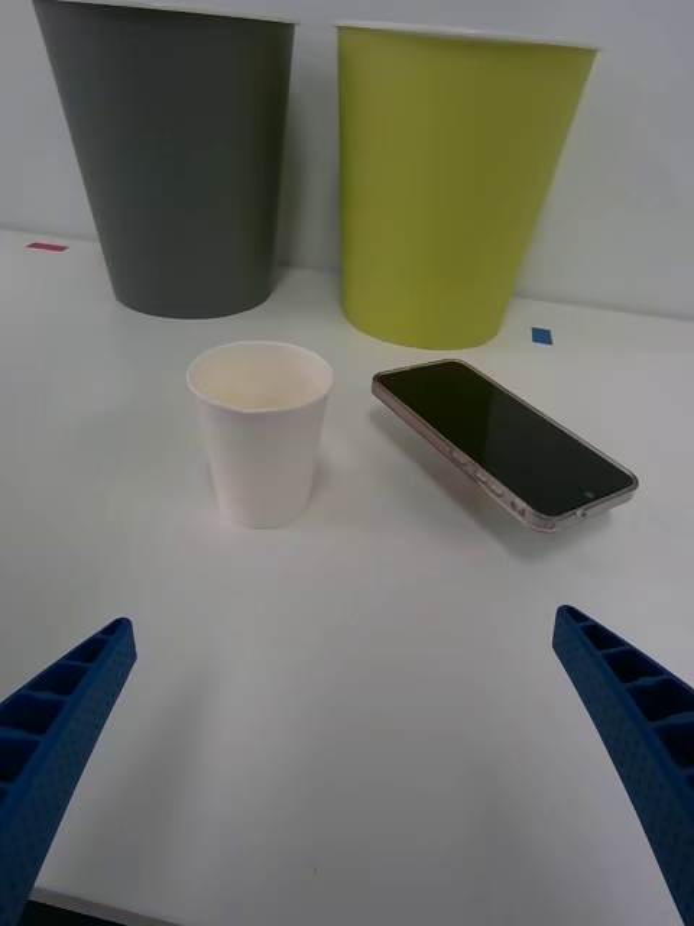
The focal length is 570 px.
What's your best estimate of how long the paper cup located at (260, 430) is? Give it in centimeters. Roughly is fine. Reply in plain English.
Along its longest axis, the paper cup located at (260, 430) measures 10 centimeters.
closer to camera: the phone located at (500, 439) or the paper cup located at (260, 430)? Reply in plain English.
Of the phone located at (500, 439) and the paper cup located at (260, 430), the shallower in depth is the paper cup.
Estimate the paper cup located at (260, 430)'s real width, not how big it looks in the image. Give it in centimeters. Roughly is fine. Reply in plain English.
To fit around the paper cup located at (260, 430), the fingers should spread 6 centimeters.
Measure the paper cup located at (260, 430) to the phone located at (500, 439), straight line. Give it in centimeters. Roughly is fine. Reply in plain English.
Going straight from the paper cup located at (260, 430) to the phone located at (500, 439) covers 15 centimeters.
